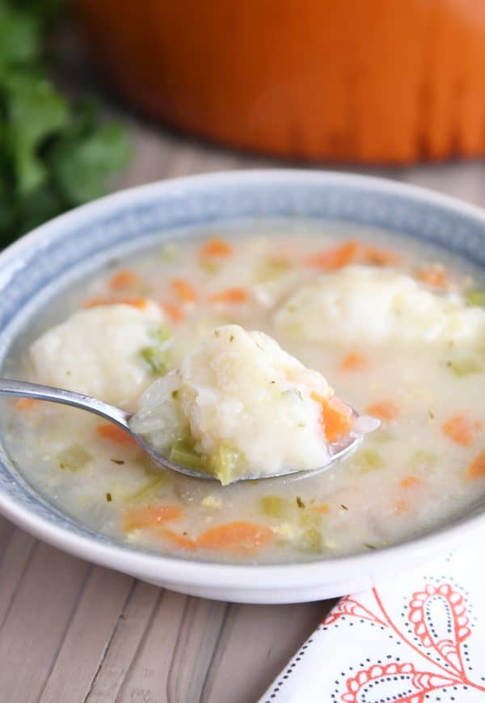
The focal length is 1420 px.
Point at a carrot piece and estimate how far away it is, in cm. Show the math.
Position in the image: (236, 536)
Edges: (197, 540), (272, 534)
Size in pixels = √((272 - 197)² + (540 - 534)²) = 75 px
Real size ≈ 2.2 cm
Depth = focal length · real size / size in pixels = 1420 · 2.2 / 75 = 41.7 cm
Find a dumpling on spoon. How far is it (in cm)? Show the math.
Position in the image: (242, 409)
Edges: (140, 402), (353, 417)
Size in pixels = √((353 - 140)² + (417 - 402)²) = 214 px
Real size ≈ 6.3 cm
Depth = focal length · real size / size in pixels = 1420 · 6.3 / 214 = 41.8 cm
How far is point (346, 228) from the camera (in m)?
0.54
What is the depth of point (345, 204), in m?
0.53
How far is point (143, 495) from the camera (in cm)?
42.2
